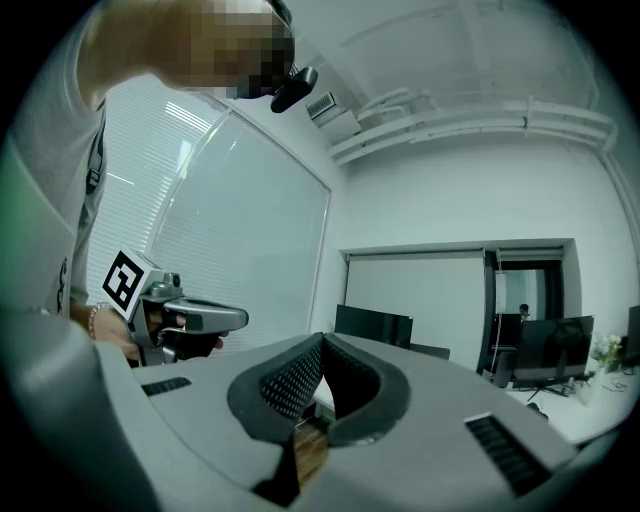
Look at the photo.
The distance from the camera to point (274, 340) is 42.9in.
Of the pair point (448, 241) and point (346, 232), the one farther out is point (346, 232).
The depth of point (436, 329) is 40.8in.
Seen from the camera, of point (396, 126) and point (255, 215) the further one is point (396, 126).
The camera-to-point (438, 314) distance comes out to 41.8in.
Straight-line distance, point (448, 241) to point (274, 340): 64.8in.
